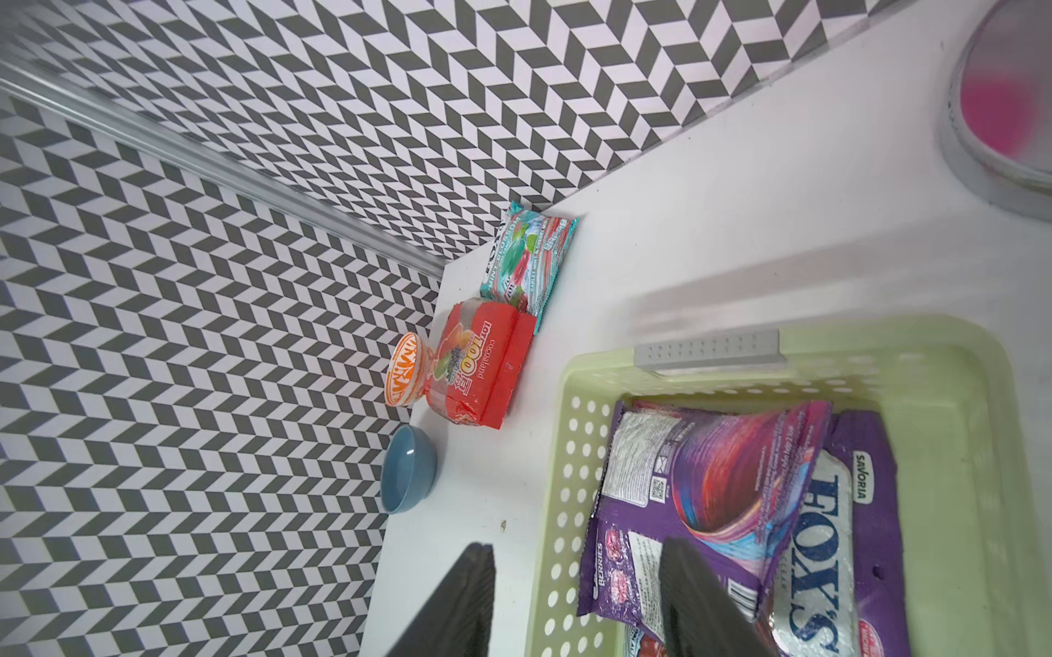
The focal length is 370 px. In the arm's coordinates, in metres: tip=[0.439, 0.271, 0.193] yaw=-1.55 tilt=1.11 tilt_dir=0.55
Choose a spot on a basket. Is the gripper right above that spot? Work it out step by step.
Basket: pixel (926, 370)
Where the gripper would land: (749, 541)
Offset right in the picture ≈ 0.078 m
Offset up in the picture ≈ 0.060 m
Picture right, in the arm's axes = (cos(yaw), sin(yaw)) = (cos(-1.55), sin(-1.55)) = (0.021, -1.000)
Picture up, in the arm's axes = (-sin(yaw), cos(yaw)) = (1.000, 0.021)
Move = offset right × picture right + offset up × picture up = 0.078 × (0.021, -1.000) + 0.060 × (1.000, 0.021) = (0.062, -0.077) m
New position = tip + move = (0.439, 0.271) + (0.062, -0.077) = (0.501, 0.194) m
Distance to move = √(0.062² + (-0.077)²) = 0.099 m
Lined up (within 0.02 m)? 0.099 ≥ 0.02, so no
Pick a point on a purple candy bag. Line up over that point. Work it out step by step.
Purple candy bag: pixel (707, 475)
Where the gripper would land: (749, 541)
Offset right in the picture ≈ -0.018 m
Offset up in the picture ≈ 0.029 m
Picture right, in the arm's axes = (cos(yaw), sin(yaw)) = (cos(-1.55), sin(-1.55)) = (0.021, -1.000)
Picture up, in the arm's axes = (-sin(yaw), cos(yaw)) = (1.000, 0.021)
Move = offset right × picture right + offset up × picture up = -0.018 × (0.021, -1.000) + 0.029 × (1.000, 0.021) = (0.029, 0.019) m
New position = tip + move = (0.439, 0.271) + (0.029, 0.019) = (0.468, 0.290) m
Distance to move = √(0.029² + 0.019²) = 0.035 m
Lined up already (within 0.02 m)? 0.035 ≥ 0.02, so no
